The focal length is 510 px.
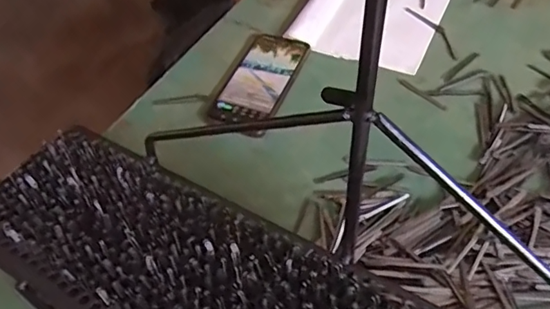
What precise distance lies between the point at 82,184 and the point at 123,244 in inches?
3.15

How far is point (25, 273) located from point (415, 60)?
1.600 ft

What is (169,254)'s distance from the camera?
15.31 inches

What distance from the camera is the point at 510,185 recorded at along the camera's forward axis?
0.501m

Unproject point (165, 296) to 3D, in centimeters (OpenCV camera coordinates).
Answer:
(-8.1, 10.4, 37.5)

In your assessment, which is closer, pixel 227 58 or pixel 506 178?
pixel 506 178

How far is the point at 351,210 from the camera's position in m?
0.343

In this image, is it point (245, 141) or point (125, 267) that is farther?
point (245, 141)

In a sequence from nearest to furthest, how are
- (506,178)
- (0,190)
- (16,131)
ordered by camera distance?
(0,190)
(506,178)
(16,131)

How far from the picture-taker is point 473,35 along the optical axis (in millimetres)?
659

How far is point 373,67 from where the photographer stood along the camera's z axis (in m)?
0.251

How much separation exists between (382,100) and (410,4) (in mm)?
197

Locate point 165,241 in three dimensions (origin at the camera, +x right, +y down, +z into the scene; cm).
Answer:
(-8.5, 6.8, 39.6)

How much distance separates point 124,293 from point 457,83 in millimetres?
440

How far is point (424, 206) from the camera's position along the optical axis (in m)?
0.496

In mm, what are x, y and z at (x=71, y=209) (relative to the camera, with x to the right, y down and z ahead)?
(-169, 46, 424)

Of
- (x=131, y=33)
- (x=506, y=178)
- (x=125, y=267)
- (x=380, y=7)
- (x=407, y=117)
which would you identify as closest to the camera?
(x=380, y=7)

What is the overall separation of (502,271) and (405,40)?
0.332 m

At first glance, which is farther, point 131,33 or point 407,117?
point 131,33

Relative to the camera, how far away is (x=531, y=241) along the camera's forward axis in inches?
17.78

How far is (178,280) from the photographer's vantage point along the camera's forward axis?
0.379 m

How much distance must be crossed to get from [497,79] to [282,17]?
11.78 inches

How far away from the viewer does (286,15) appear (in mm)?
726
